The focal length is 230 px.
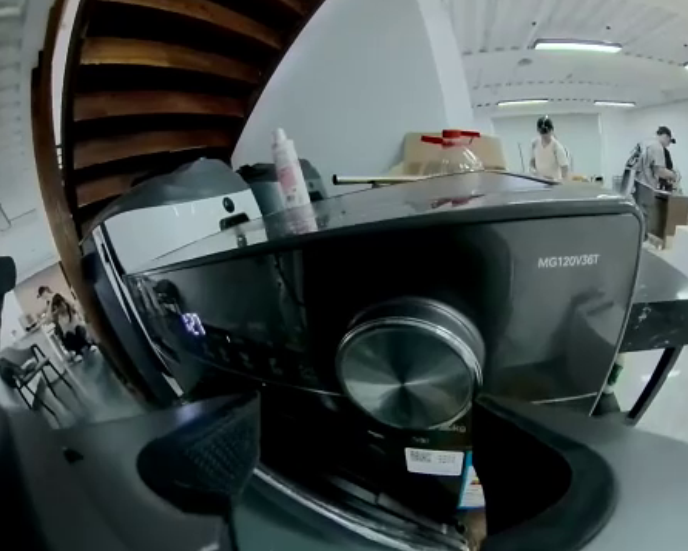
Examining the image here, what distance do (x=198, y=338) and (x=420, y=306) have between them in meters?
0.153

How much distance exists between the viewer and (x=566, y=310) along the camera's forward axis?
7.0 centimetres

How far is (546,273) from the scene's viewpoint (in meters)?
0.070

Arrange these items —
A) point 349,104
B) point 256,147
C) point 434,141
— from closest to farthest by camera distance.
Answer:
1. point 434,141
2. point 349,104
3. point 256,147

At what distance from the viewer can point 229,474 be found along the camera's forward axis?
0.186 ft

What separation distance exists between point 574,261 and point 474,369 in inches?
2.25

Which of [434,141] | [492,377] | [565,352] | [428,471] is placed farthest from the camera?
[434,141]

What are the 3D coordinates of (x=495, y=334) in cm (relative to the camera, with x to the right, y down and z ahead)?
(6.3, 2.4, 8.4)

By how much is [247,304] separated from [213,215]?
665 mm

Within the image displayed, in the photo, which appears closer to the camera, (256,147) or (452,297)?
(452,297)

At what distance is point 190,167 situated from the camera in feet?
2.012

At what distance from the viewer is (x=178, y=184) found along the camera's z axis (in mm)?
582

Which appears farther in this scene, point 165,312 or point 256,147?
point 256,147

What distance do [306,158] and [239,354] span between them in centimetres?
171.8

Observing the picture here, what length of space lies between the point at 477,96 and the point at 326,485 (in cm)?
657.5

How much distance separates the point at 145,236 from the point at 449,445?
2.510 feet

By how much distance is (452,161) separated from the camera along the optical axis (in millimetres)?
709

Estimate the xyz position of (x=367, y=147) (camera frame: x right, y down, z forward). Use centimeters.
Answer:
(15.1, -84.9, 143.2)

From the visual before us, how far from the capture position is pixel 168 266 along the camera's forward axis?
0.465ft

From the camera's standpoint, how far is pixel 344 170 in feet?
5.111

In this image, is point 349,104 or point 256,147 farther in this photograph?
point 256,147

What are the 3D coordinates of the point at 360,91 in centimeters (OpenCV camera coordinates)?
(9.0, -117.5, 127.5)

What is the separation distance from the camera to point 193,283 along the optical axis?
0.135 m
